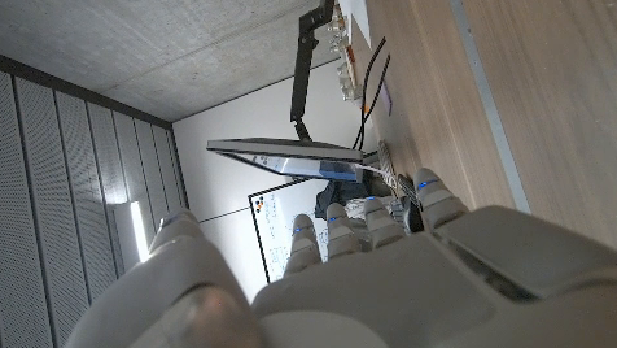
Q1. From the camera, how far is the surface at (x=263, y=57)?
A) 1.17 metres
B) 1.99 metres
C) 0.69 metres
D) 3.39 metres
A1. B

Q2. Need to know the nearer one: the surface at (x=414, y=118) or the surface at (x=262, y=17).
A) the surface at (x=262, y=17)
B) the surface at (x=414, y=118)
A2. B

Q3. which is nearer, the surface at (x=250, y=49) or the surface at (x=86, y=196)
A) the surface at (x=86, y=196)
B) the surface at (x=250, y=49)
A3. A

